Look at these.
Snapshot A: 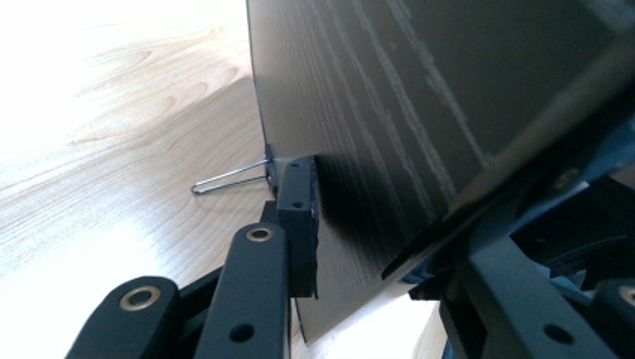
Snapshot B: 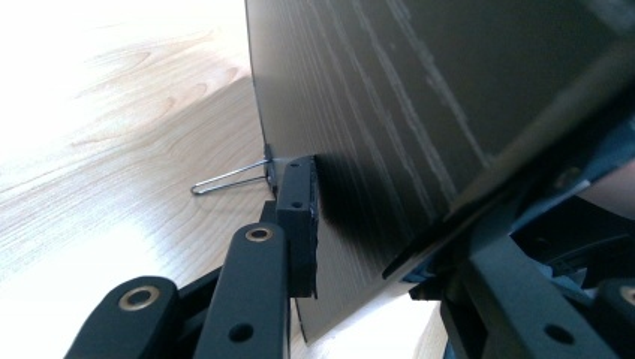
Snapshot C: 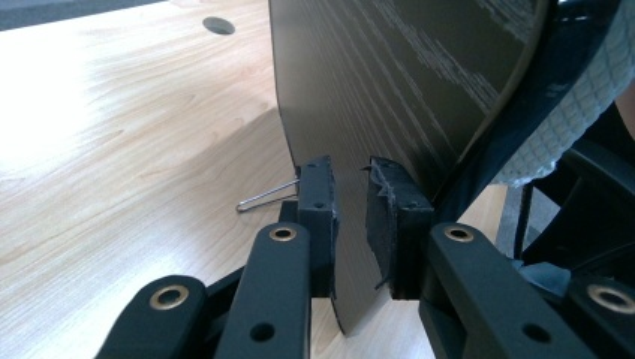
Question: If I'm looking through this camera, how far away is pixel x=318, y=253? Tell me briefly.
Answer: Pixel x=318, y=253 sits 0.083 metres from the camera.

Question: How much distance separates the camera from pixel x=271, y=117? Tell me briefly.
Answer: The camera's distance to pixel x=271, y=117 comes out to 0.421 metres.

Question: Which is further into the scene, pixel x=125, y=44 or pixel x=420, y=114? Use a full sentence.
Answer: Ranking pixel x=125, y=44 and pixel x=420, y=114 by depth, the farther comes out as pixel x=125, y=44.

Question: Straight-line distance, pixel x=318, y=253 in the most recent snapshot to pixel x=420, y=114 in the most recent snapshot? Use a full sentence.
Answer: The real-world distance between pixel x=318, y=253 in the most recent snapshot and pixel x=420, y=114 in the most recent snapshot is approximately 0.048 metres.

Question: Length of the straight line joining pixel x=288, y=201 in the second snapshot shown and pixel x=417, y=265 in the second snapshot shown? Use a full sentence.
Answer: The real-world distance between pixel x=288, y=201 in the second snapshot shown and pixel x=417, y=265 in the second snapshot shown is approximately 0.038 metres.

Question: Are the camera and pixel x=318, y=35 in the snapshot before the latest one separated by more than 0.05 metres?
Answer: yes

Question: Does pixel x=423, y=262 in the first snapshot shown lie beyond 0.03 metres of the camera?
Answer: yes

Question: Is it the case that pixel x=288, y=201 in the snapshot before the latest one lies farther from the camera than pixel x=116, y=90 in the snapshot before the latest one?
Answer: no

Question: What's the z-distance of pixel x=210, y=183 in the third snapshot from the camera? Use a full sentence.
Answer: Along the camera's viewing axis, pixel x=210, y=183 in the third snapshot is 0.330 metres out.

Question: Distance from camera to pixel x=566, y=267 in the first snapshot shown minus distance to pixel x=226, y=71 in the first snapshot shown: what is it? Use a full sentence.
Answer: Along the depth axis, pixel x=566, y=267 in the first snapshot shown lies beyond pixel x=226, y=71 in the first snapshot shown by 0.087 metres.

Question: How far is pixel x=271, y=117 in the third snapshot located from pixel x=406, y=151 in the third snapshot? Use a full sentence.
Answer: The distance from pixel x=271, y=117 in the third snapshot to pixel x=406, y=151 in the third snapshot is 0.336 metres.

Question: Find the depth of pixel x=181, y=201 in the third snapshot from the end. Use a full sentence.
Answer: The camera sees pixel x=181, y=201 in the third snapshot from the end at a depth of 0.269 metres.

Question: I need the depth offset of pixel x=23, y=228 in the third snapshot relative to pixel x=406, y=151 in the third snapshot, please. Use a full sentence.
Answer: The difference in camera distance, pixel x=23, y=228 in the third snapshot minus pixel x=406, y=151 in the third snapshot, is 0.144 metres.

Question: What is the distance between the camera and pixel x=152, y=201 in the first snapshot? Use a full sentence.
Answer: Pixel x=152, y=201 in the first snapshot lies at roughly 0.259 metres from the camera.

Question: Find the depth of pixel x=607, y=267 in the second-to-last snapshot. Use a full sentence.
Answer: Pixel x=607, y=267 in the second-to-last snapshot has a depth from the camera of 0.428 metres.

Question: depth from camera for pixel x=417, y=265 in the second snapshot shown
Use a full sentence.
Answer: The distance from the camera to pixel x=417, y=265 in the second snapshot shown is 0.065 metres.

